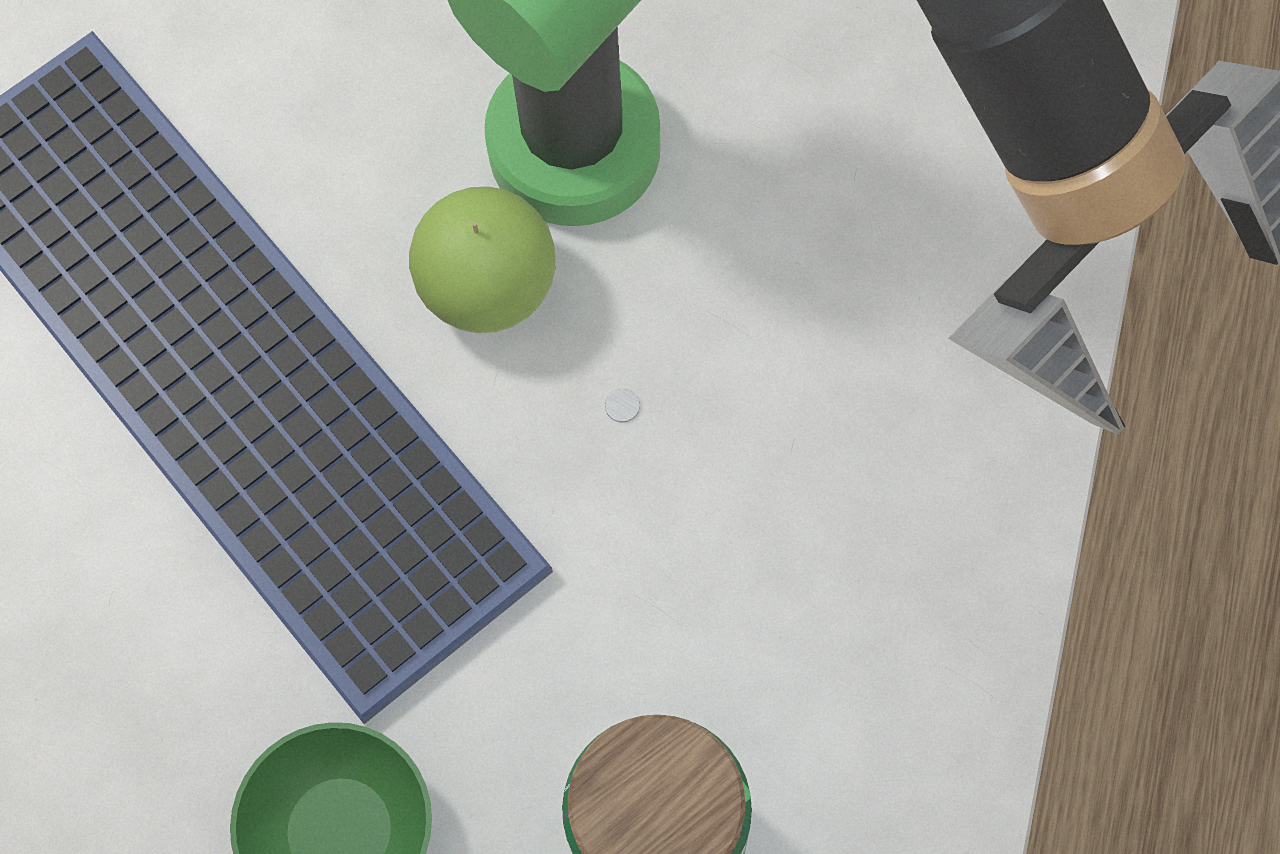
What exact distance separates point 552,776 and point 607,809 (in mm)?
141

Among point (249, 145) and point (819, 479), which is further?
point (249, 145)

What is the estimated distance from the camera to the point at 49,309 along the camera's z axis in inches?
46.24

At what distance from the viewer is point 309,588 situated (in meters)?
1.11

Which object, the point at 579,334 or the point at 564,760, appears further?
the point at 579,334

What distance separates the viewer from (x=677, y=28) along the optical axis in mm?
1243

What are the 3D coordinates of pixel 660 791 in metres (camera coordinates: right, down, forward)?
(0.009, 0.169, 0.960)

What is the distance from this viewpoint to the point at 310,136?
122.3 centimetres

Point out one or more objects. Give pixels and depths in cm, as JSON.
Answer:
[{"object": "keyboard", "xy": [246, 385], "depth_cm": 115.7}]

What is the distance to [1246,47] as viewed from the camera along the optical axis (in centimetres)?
214.3

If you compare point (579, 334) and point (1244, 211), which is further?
point (579, 334)

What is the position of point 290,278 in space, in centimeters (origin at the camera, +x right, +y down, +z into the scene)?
(-19.9, -8.4, 117.8)

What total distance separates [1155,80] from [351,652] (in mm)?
575

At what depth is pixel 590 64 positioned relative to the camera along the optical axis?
42.15 inches

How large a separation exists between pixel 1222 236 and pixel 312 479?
4.022ft

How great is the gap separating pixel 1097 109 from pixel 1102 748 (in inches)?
48.00

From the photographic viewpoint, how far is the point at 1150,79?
122.5 cm

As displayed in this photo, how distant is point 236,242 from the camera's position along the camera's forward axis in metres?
1.18
